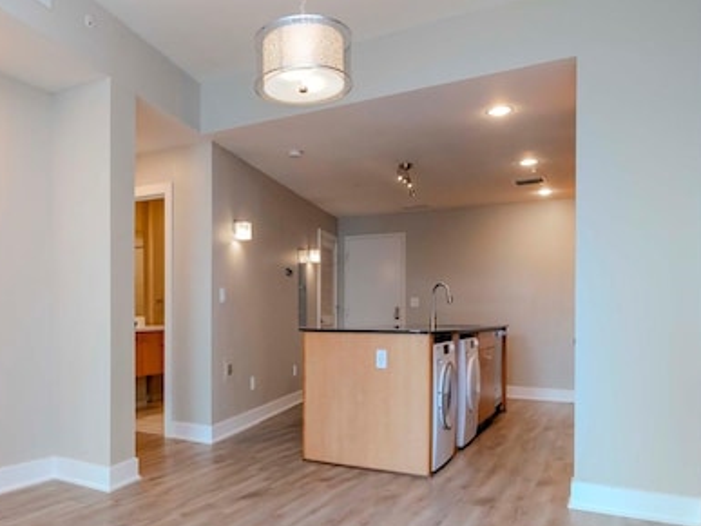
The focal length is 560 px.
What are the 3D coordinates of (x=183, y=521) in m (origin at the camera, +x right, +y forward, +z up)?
(-0.88, 2.76, -1.36)

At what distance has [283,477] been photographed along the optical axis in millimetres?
3642

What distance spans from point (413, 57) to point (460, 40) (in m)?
0.30

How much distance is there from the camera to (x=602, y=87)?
137 inches

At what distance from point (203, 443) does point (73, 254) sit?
2.01 meters

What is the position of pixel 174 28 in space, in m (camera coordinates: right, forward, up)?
(-1.18, 3.76, 1.54)

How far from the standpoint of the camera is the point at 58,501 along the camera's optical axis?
2967 mm

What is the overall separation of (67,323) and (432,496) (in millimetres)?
2545

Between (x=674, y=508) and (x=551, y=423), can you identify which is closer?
(x=674, y=508)

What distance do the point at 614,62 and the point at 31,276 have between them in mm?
3665

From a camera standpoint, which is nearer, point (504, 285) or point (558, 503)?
point (558, 503)

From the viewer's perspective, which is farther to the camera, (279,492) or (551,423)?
(551,423)

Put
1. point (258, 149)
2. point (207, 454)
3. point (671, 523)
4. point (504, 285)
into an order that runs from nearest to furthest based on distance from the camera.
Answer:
point (671, 523)
point (207, 454)
point (258, 149)
point (504, 285)

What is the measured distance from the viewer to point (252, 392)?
18.0 feet

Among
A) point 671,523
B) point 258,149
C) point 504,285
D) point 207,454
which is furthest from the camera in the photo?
point 504,285

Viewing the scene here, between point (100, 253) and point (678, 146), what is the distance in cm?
327

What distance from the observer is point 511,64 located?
3704 mm

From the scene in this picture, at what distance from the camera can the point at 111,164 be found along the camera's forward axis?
3430 mm

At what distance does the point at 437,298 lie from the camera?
8053mm

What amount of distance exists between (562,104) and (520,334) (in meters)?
3.99

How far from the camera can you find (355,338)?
13.3ft

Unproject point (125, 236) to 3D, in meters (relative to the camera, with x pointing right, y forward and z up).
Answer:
(-1.46, 3.50, 0.17)

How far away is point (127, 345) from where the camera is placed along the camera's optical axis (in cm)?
346
